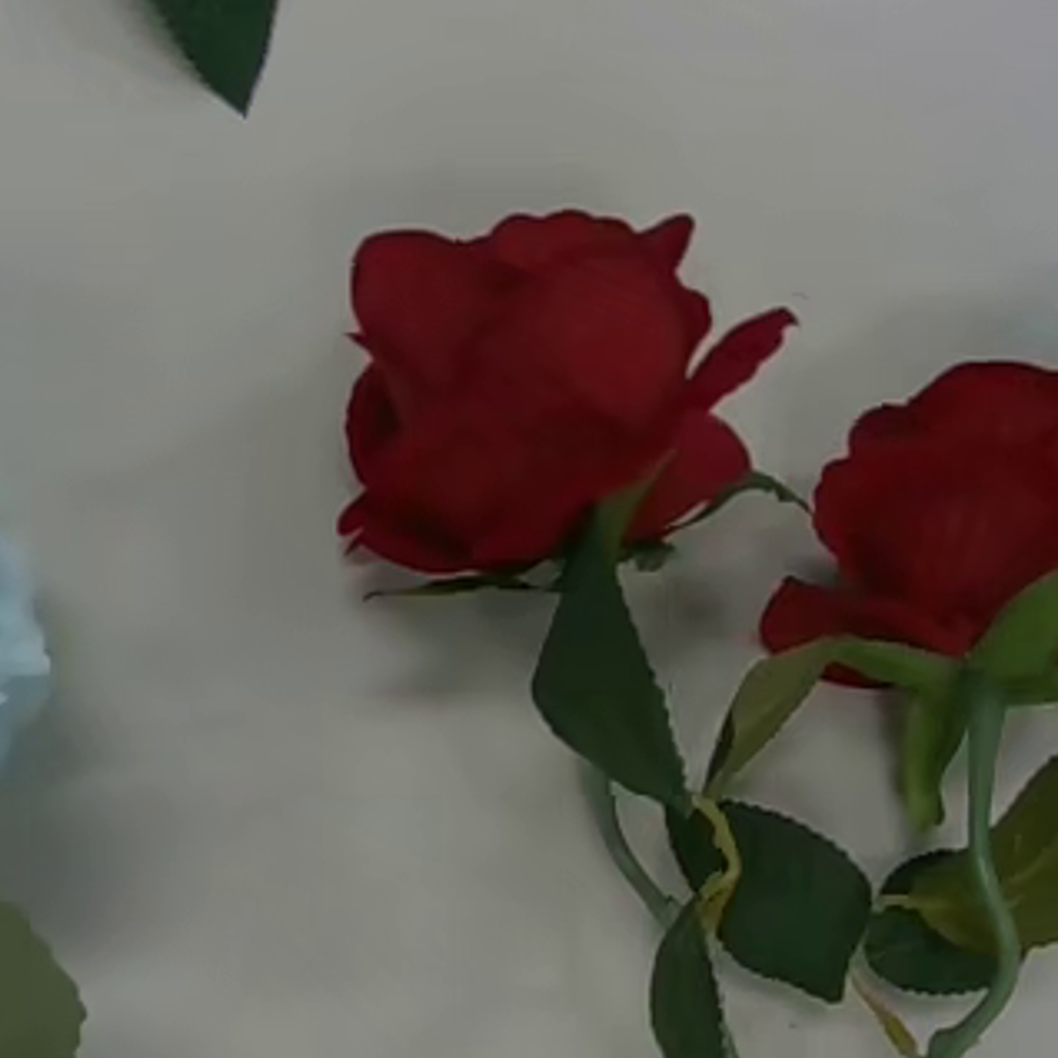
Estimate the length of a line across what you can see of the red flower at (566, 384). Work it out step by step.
Real span ~ 6.2 cm
Opposite edges: (561, 551), (572, 215)
Span in pixels = sqrt((572 - 561)**2 + (551 - 215)**2) = 336 px
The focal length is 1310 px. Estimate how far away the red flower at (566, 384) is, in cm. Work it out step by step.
Distance from the camera = focal length * real span / span in pixels = 1310 * 6.2 / 336 = 24.2 cm
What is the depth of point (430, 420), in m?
0.23
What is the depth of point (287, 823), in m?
0.28
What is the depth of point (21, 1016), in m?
0.21
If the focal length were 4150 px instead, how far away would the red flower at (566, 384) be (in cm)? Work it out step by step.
Distance from the camera = focal length * real span / span in pixels = 4150 * 6.2 / 336 = 76.6 cm
